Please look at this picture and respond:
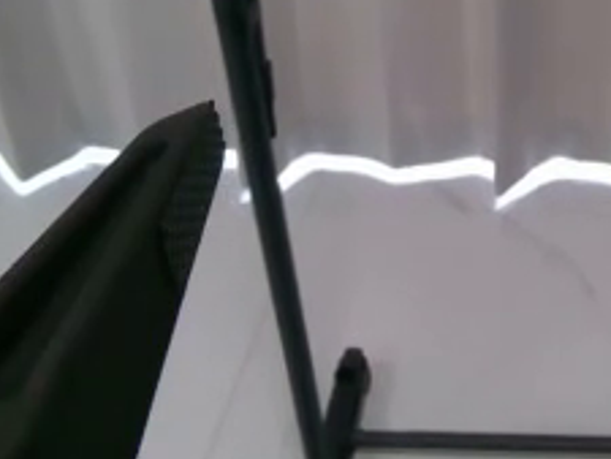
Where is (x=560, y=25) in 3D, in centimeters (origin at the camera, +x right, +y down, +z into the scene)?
(38.1, -30.3, 125.7)

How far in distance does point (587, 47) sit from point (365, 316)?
0.520 meters

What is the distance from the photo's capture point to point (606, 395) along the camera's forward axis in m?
1.044

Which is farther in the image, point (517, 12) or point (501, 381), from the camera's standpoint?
point (517, 12)

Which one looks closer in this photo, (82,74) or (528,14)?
(528,14)

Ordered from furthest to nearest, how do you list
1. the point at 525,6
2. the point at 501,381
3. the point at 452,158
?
1. the point at 452,158
2. the point at 525,6
3. the point at 501,381

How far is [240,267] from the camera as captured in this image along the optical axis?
1333 mm

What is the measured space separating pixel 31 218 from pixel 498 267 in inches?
28.88

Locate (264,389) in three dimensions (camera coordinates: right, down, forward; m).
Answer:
(-0.041, 0.195, 1.138)

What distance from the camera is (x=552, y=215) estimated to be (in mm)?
1329

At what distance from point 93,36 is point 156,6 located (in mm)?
139

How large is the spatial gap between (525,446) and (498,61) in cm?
57.0

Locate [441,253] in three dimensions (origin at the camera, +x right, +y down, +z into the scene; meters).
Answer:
(0.205, 0.036, 1.299)

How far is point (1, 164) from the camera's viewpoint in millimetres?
1597

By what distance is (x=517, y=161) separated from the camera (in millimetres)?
1369

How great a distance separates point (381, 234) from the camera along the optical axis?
135.4cm

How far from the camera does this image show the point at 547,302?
3.880 feet

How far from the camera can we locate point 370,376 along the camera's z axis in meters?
1.127

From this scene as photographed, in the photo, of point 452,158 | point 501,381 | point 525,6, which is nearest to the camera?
point 501,381

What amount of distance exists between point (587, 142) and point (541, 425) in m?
0.534

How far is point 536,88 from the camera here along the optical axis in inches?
51.93

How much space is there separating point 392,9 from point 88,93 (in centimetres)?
54.7

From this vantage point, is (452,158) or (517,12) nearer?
(517,12)
